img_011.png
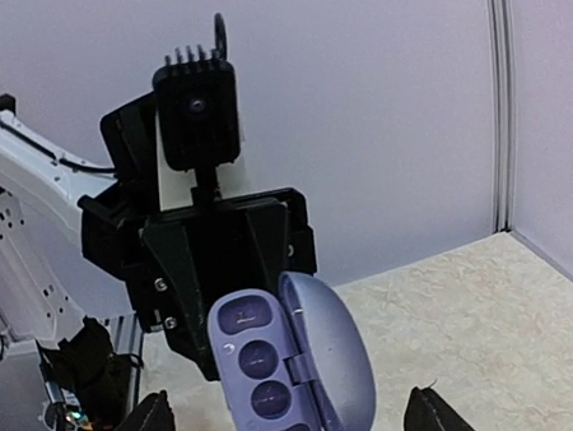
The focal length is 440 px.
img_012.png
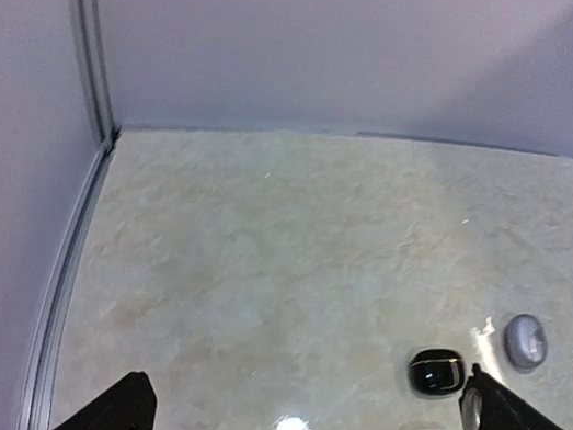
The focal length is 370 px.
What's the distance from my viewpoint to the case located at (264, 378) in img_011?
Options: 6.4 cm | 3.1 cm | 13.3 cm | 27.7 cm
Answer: 13.3 cm
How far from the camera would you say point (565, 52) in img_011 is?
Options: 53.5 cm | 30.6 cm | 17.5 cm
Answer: 53.5 cm
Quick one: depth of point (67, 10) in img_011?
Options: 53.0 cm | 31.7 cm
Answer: 53.0 cm
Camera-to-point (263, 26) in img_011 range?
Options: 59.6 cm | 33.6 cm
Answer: 59.6 cm
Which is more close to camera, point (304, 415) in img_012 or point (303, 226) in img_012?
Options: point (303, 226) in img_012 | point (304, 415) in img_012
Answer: point (304, 415) in img_012
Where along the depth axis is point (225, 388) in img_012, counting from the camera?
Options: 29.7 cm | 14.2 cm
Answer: 29.7 cm
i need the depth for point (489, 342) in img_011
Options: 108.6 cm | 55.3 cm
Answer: 55.3 cm
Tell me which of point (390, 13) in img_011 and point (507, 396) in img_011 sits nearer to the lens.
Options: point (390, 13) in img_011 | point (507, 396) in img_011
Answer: point (507, 396) in img_011
